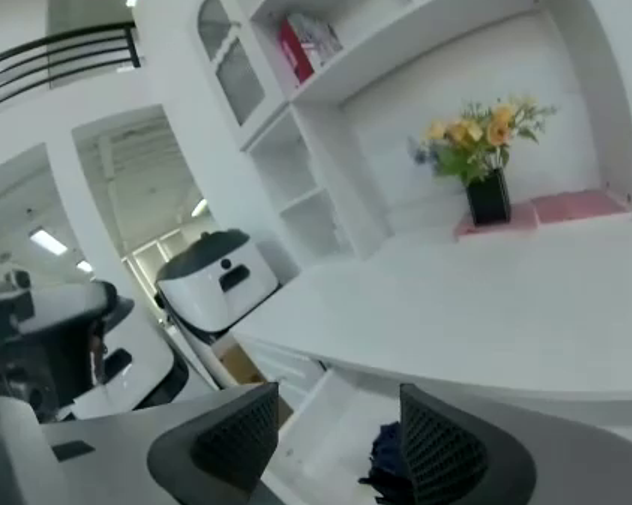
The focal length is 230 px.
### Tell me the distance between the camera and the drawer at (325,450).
29.9 cm

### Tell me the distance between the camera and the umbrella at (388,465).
19.2 cm

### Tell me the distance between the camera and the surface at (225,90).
71.4 cm

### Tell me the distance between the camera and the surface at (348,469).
25.3 cm

